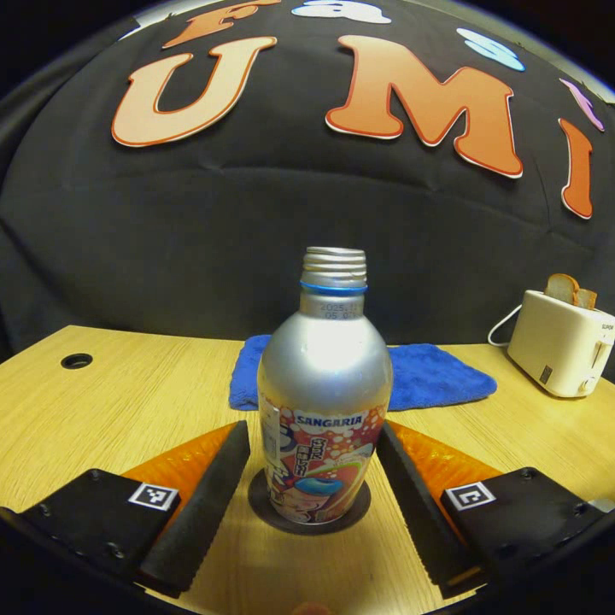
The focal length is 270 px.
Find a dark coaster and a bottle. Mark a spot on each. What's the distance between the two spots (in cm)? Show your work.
Dark coaster: at (256, 492), depth ≈ 15.4 cm
Bottle: at (325, 366), depth ≈ 9.6 cm
Difference in the image plane ≈ 13.2 cm
Depth difference = 15.4 − 9.6 = 5.8 cm
Straight-line distance = √(difference in the image plane² + depth difference²) = √(13.2² + 5.8²) = 14.4 cm
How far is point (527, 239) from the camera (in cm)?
38.6
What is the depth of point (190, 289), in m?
0.40
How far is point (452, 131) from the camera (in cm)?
29.1
